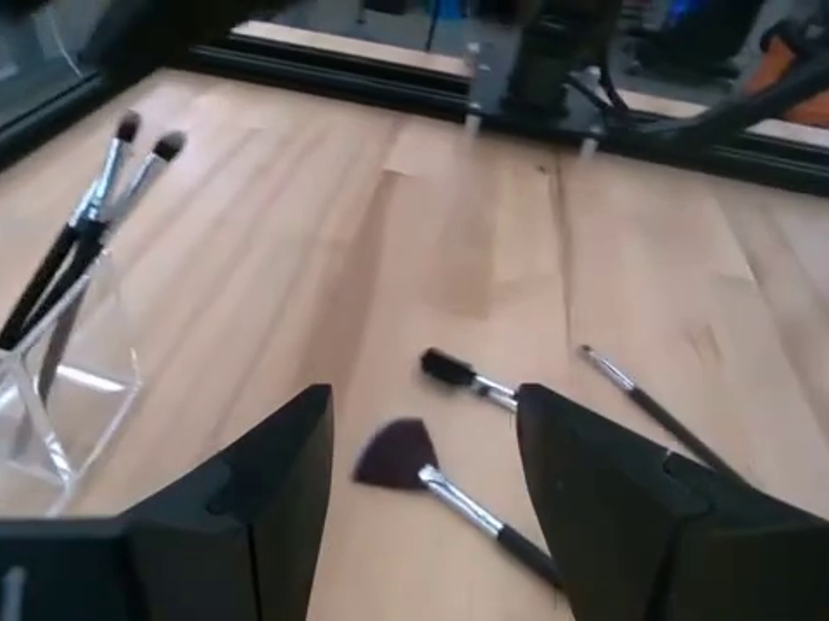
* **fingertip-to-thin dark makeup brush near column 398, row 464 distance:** 143 mm
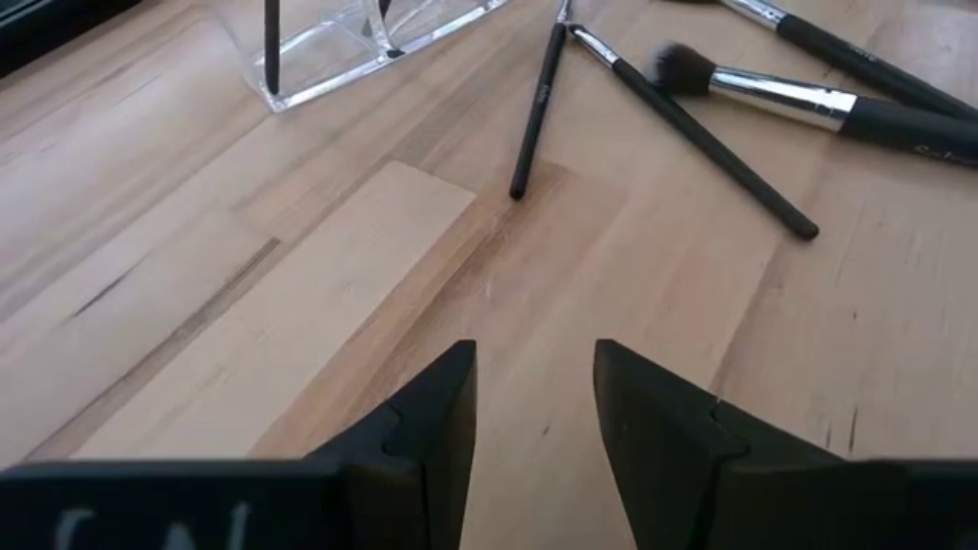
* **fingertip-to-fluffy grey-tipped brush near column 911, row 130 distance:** 147 mm
